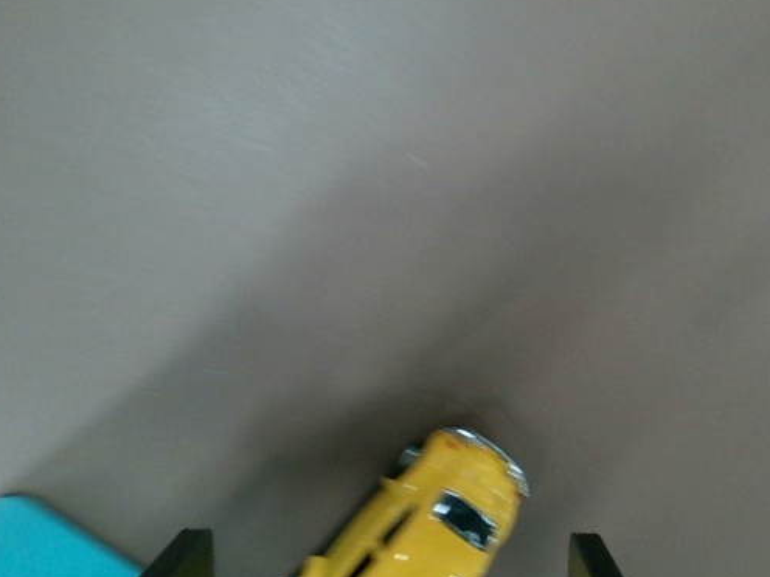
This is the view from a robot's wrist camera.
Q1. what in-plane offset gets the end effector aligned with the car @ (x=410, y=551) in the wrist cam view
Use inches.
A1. 0.1 inches to the right, then 0.9 inches down

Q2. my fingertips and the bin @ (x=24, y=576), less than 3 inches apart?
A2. No

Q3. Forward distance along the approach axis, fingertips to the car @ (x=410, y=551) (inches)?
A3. About 1.7 inches

